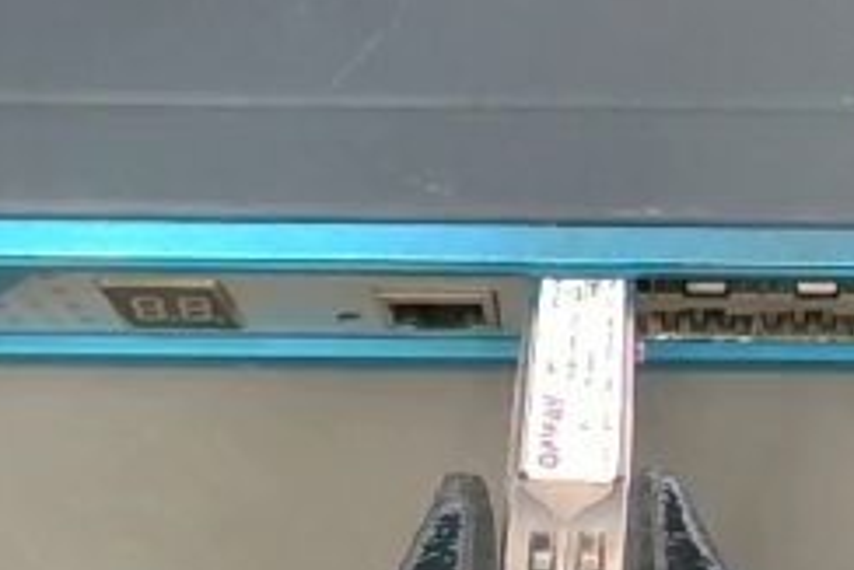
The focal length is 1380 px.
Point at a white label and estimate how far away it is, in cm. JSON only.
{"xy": [579, 358], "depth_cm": 15.1}
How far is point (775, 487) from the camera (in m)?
0.19
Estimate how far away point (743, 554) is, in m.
0.19
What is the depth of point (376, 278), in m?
0.18
